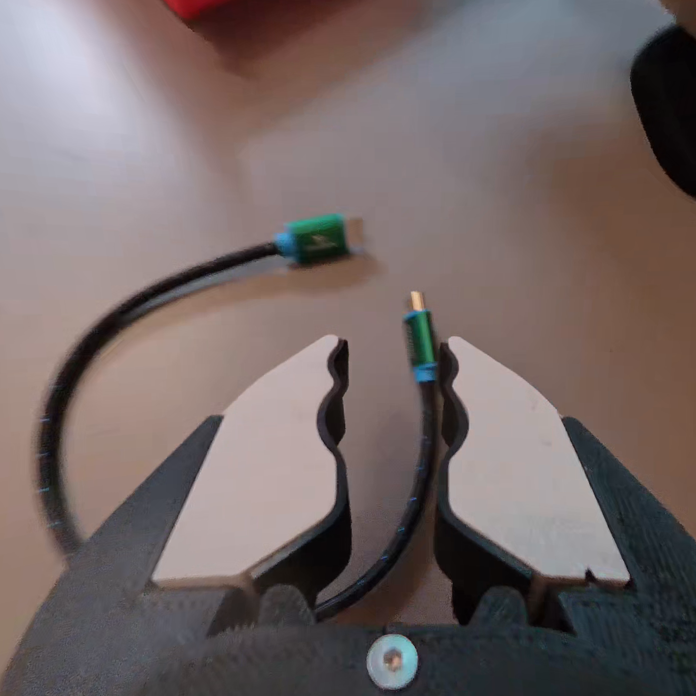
### What's the camera depth reading for the spot at 302,682 (centimetres)? Round it.
5 centimetres

### How far away does the spot at 624,663 sit from the point where this was shot (centimetres)? Round it.
5 centimetres

### Which is farther away in this picture, the spot at 439,26 or the spot at 90,316?
the spot at 439,26

### Which would the camera see as farther away: the spot at 280,507 or the spot at 271,219?
the spot at 271,219

### Depth to the spot at 47,108, please. [centimetres] Round it.
23 centimetres

